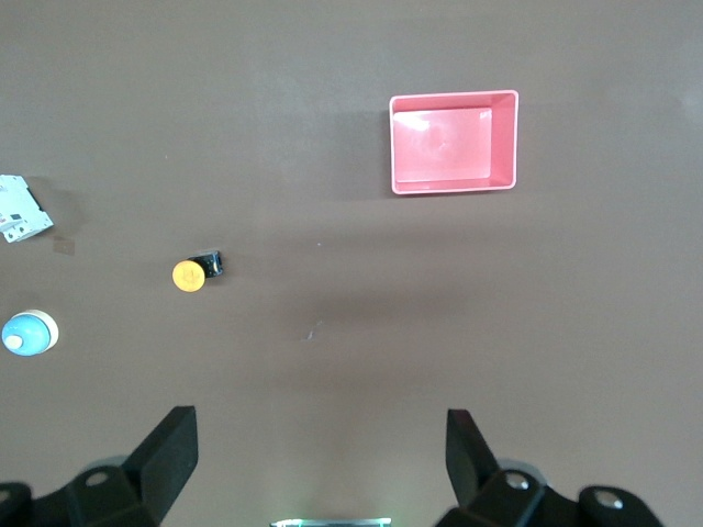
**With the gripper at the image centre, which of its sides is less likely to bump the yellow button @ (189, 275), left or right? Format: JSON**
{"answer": "right"}

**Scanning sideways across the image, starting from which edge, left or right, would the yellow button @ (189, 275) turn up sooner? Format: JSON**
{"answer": "left"}

